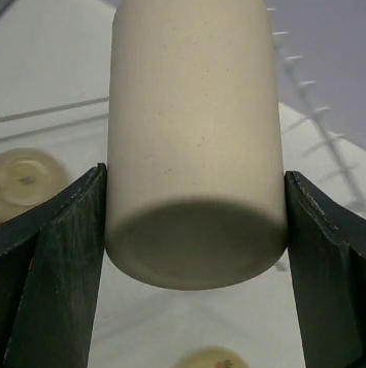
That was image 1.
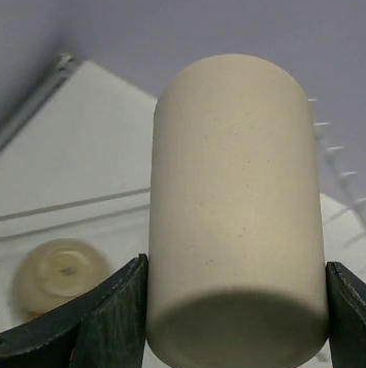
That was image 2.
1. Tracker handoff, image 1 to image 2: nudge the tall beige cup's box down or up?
down
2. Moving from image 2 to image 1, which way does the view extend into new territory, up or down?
down
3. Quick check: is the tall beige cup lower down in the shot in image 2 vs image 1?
yes
